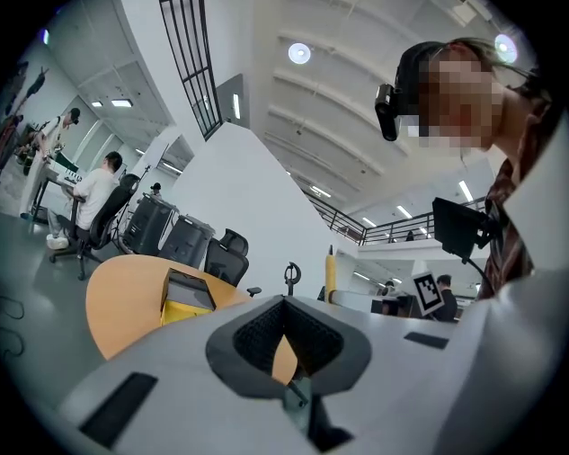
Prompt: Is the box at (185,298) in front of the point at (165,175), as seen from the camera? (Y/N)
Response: Y

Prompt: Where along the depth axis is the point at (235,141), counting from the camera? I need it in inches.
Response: 118.2 in

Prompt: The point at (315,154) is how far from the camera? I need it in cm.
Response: 589.2 cm

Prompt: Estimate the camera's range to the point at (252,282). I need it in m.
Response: 2.585 m

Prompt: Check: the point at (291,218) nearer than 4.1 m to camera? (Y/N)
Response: Y

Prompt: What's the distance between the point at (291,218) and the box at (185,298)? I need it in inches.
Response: 101.8 in

